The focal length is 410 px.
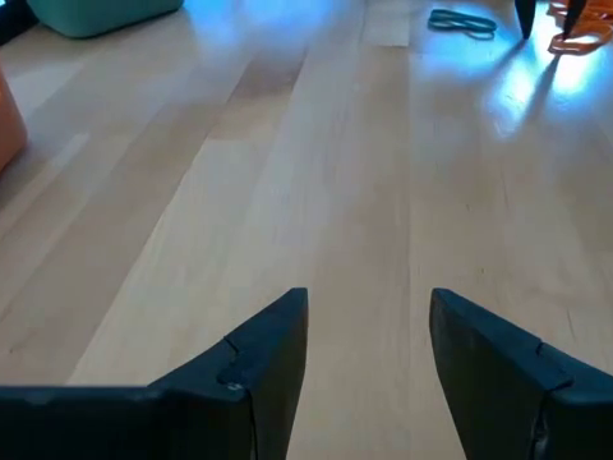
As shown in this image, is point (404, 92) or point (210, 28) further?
point (210, 28)

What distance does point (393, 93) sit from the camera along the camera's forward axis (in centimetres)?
31.8

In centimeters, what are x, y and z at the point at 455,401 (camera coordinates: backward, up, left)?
(-8.7, -3.7, -3.2)

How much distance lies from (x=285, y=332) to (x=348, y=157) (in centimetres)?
20.1

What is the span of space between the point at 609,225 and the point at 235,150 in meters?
0.23

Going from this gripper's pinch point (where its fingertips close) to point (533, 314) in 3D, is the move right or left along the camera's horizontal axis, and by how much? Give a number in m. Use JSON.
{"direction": "right", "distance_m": 0.085}

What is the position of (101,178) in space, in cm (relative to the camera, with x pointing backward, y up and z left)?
(-25.9, 3.1, 12.4)

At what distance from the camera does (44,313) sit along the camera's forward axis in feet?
0.63

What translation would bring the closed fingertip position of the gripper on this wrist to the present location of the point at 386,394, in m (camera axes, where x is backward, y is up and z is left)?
(-0.050, -0.044, -0.014)

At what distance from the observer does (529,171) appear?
0.817 feet

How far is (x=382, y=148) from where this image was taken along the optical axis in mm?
270

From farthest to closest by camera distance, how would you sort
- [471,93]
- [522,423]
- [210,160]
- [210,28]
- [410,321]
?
[210,28]
[471,93]
[210,160]
[410,321]
[522,423]

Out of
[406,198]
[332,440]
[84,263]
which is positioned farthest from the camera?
[406,198]

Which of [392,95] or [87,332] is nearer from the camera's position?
[87,332]

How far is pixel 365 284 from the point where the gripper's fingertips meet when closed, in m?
0.09

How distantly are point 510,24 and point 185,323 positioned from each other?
0.42 meters

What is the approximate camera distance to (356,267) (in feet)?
0.67

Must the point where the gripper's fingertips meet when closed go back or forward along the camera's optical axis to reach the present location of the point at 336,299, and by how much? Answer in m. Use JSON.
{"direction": "forward", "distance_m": 0.082}

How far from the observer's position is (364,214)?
0.751 feet

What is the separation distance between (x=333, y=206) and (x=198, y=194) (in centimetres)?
7.9

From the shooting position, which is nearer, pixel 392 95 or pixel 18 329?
pixel 18 329

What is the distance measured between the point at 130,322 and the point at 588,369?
6.96 inches

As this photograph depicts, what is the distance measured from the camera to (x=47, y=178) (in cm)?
26.1

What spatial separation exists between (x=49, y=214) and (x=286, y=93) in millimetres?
181

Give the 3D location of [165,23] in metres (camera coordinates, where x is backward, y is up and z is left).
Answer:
(-0.425, 0.207, 0.141)

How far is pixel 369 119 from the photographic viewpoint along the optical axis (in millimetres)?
295

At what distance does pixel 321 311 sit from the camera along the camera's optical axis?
0.615 feet
